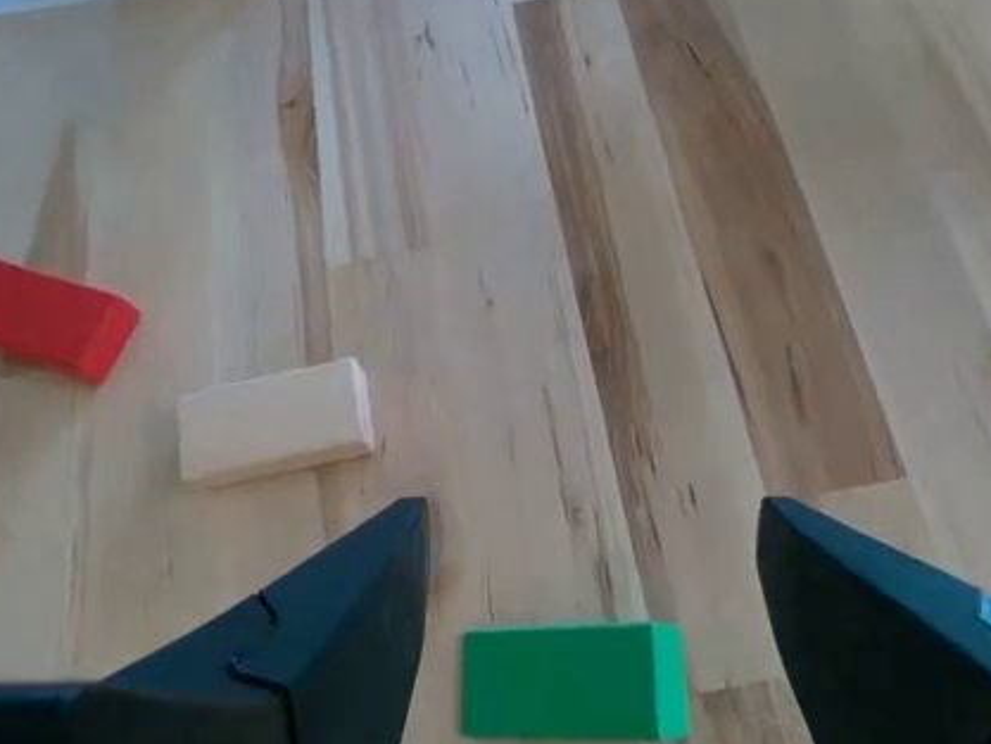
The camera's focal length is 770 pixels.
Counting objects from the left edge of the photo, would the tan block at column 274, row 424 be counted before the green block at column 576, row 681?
Yes.
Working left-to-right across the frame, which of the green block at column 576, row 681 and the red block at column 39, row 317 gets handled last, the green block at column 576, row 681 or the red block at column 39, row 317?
The green block.
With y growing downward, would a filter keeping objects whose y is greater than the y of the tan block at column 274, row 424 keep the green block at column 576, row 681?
Yes.
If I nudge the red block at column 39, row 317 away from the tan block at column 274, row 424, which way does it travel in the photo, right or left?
Left.
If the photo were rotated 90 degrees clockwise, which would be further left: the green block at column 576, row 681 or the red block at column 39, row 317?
The green block.
